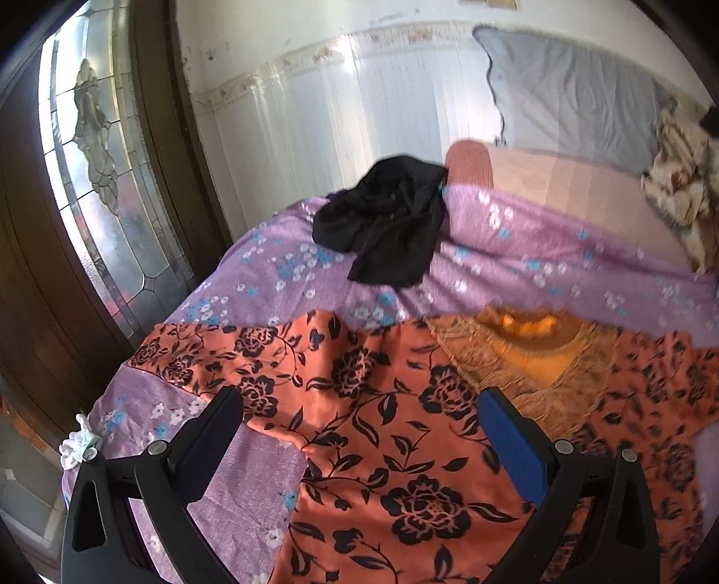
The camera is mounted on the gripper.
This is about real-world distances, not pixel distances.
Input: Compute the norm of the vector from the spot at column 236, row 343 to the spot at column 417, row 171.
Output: 0.503 m.
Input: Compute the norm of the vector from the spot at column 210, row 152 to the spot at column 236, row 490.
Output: 1.095 m.
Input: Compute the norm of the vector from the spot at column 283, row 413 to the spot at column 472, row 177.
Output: 0.545 m.
